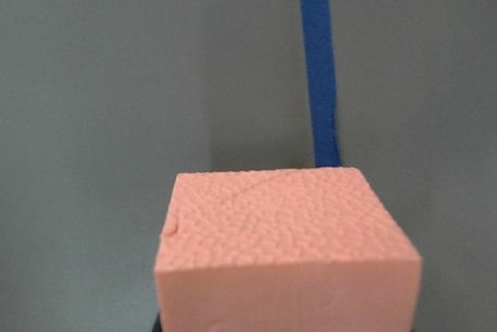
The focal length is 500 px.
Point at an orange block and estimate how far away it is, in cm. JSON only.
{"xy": [289, 274], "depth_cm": 10.5}
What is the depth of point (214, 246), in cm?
11.1
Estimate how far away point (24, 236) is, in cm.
19.9
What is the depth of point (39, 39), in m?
0.18
